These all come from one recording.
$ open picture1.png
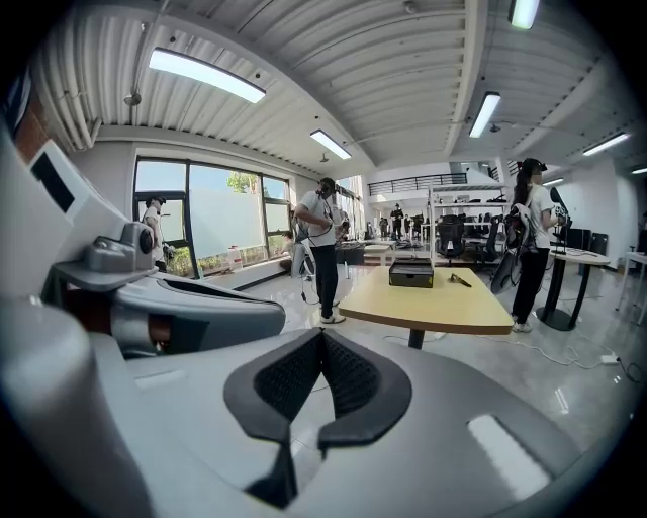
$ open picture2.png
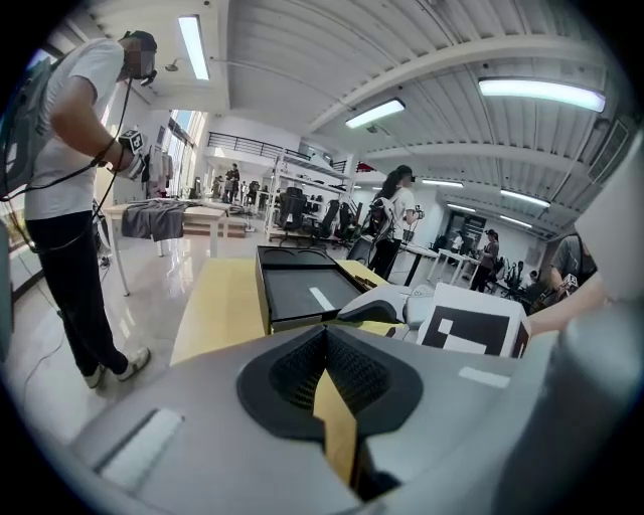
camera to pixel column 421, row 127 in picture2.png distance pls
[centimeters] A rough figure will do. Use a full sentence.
The z-distance from the camera to pixel column 421, row 127 in picture2.png is 1368 cm.
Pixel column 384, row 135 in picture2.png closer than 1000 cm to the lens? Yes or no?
No.
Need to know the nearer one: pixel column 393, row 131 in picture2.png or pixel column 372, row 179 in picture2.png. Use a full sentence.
Comparing pixel column 393, row 131 in picture2.png and pixel column 372, row 179 in picture2.png, the smaller distance from the camera belongs to pixel column 393, row 131 in picture2.png.
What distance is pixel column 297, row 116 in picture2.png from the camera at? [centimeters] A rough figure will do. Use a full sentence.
The distance from the camera to pixel column 297, row 116 in picture2.png comes out to 1635 cm.
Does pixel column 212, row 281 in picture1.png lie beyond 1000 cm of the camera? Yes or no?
Yes.
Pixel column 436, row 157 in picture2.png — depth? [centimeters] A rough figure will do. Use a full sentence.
In camera coordinates, pixel column 436, row 157 in picture2.png has a depth of 1845 cm.
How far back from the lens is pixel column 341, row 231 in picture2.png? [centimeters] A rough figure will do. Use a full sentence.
The estimated depth of pixel column 341, row 231 in picture2.png from the camera is 2391 cm.
